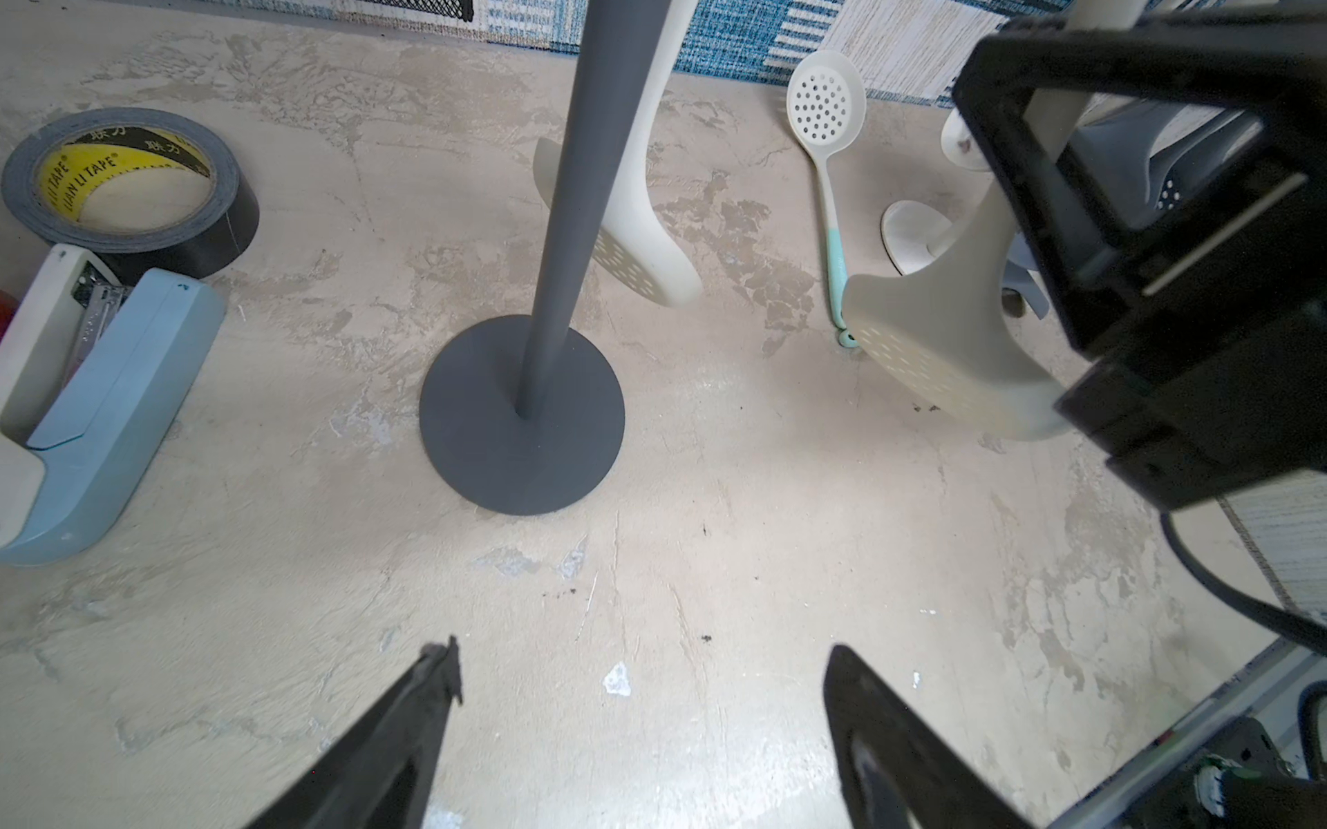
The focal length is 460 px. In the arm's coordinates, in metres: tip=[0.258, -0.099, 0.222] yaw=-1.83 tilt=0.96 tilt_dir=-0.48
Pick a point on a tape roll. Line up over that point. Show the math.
Tape roll: pixel (99, 145)
Spot straight below the gripper: (538, 651)
Gap right in the picture ~ -0.288 m
Gap up in the picture ~ 0.257 m
Picture right, in the arm's axes = (cos(yaw), sin(yaw)) = (cos(-1.83), sin(-1.83)) = (-0.256, -0.967)
Picture up, in the arm's axes = (-sin(yaw), cos(yaw)) = (0.967, -0.256)
Move = gap right * picture right + gap up * picture up = -0.288 * (-0.256, -0.967) + 0.257 * (0.967, -0.256) = (0.322, 0.213) m
New position = tip + move = (0.258, -0.099) + (0.322, 0.213) = (0.580, 0.114) m
Length of the move = sqrt(0.322**2 + 0.213**2) = 0.386 m
Lined up already (within 0.02 m)? 0.386 >= 0.02, so no
